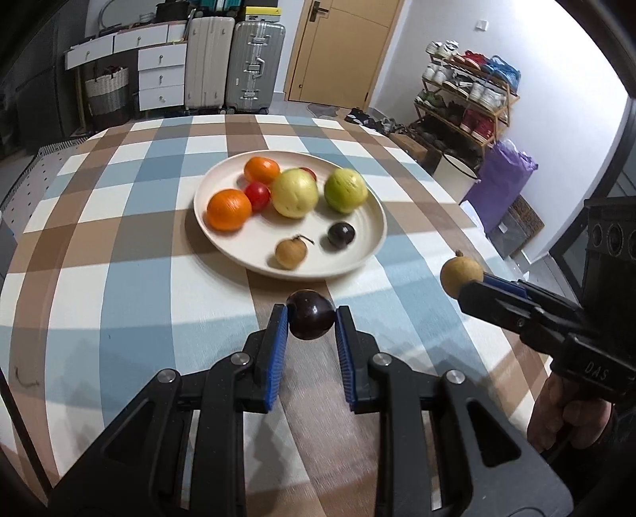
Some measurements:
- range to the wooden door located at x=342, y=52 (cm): 176.0
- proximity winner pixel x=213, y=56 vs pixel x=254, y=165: pixel x=254, y=165
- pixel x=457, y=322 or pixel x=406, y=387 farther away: pixel x=457, y=322
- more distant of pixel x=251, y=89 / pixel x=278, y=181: pixel x=251, y=89
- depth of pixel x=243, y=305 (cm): 18.1
